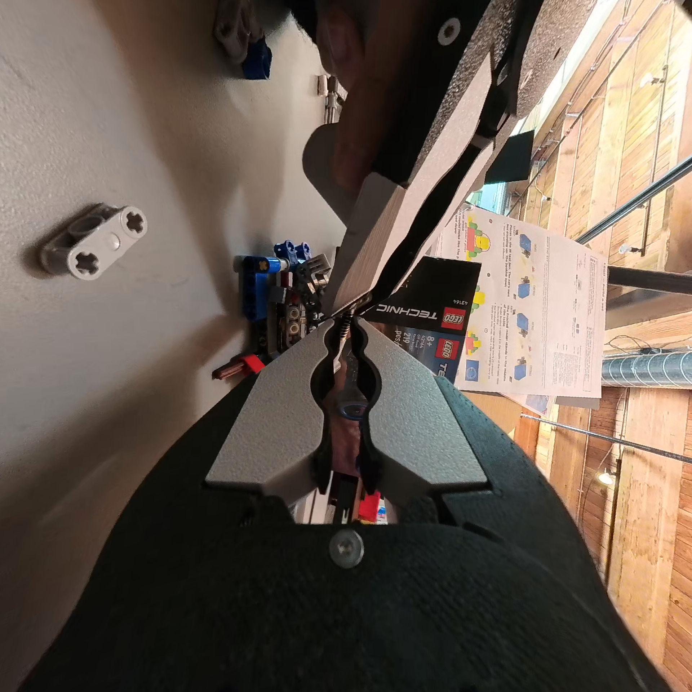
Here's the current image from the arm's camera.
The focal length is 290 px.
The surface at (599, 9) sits 154.7 in from the camera.
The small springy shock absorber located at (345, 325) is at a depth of 5.3 in.
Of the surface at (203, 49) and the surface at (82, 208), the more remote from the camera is the surface at (203, 49).
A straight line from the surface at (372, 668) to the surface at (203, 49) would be 6.2 in long.
